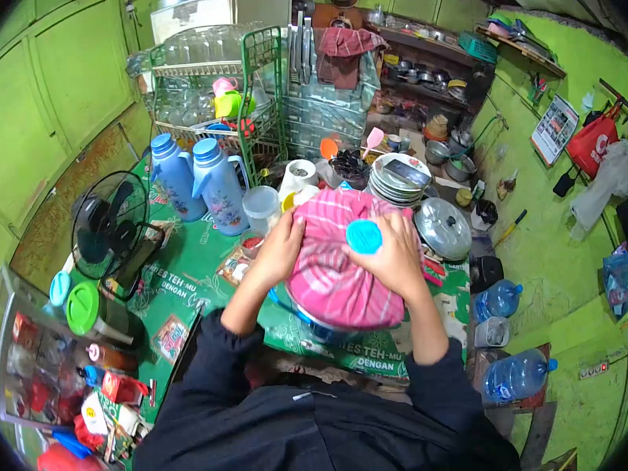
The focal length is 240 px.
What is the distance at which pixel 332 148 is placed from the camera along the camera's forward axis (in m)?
0.882

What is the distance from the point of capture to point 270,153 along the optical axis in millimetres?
988

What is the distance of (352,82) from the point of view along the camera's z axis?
641 mm

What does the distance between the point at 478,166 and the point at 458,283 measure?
2.056 m

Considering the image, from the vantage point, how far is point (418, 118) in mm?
2735

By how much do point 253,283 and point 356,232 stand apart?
17.6cm

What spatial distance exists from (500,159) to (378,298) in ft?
7.572

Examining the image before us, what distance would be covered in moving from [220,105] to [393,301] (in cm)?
72.7

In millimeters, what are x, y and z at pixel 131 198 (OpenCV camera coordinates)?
(-599, -116, 622)

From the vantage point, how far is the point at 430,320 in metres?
0.316

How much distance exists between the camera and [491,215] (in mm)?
1747

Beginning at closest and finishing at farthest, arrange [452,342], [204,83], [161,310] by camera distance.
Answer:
[452,342] < [161,310] < [204,83]

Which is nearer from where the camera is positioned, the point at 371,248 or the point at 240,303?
the point at 240,303

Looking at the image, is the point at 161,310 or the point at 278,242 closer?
the point at 278,242

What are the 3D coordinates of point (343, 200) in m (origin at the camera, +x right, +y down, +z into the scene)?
(0.052, -0.062, 0.422)

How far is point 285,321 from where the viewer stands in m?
0.691

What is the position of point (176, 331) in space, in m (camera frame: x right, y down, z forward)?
(-0.436, 0.307, 0.633)

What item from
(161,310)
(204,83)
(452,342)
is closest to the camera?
(452,342)

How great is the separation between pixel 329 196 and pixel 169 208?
813 mm

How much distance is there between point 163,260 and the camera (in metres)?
0.774

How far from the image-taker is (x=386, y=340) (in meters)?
0.671

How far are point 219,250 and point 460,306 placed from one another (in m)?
0.894
